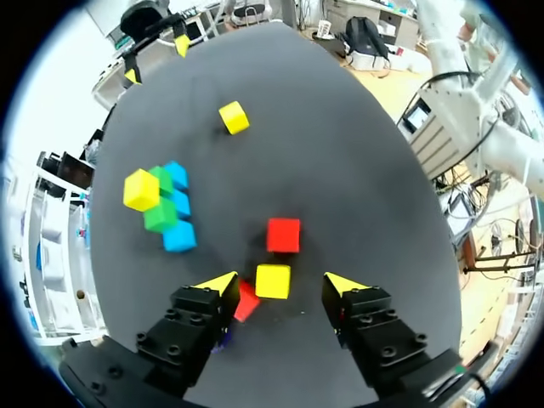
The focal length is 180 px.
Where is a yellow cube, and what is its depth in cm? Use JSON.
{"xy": [273, 280], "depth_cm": 15.8}
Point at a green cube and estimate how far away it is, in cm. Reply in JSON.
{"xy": [161, 217], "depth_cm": 15.6}
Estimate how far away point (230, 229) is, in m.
0.206
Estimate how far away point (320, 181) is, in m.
0.210
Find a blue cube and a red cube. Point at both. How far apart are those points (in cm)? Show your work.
Blue cube: at (178, 238), depth ≈ 17.9 cm
Red cube: at (284, 229), depth ≈ 17.0 cm
Offset across the image ≈ 12.0 cm
Depth offset = 17.9 - 17.0 = 0.9 cm
Total distance = sqrt(offset across the image^2 + depth offset^2) = sqrt(12.0^2 + 0.9^2) = 12.0 cm
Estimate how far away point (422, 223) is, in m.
0.181
